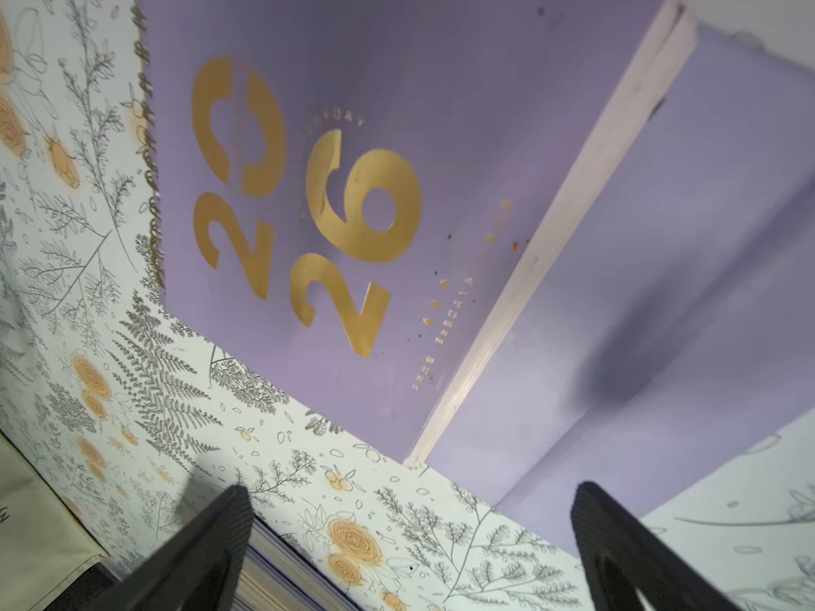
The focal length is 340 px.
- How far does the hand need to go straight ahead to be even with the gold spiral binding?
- 0.082 meters
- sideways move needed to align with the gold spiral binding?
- 0.093 meters left
